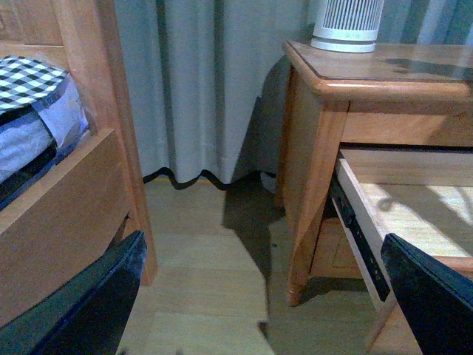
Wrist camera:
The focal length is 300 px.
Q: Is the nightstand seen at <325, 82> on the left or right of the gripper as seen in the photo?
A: Right.
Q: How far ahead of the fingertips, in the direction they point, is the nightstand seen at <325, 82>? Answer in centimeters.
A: 31.2 cm.
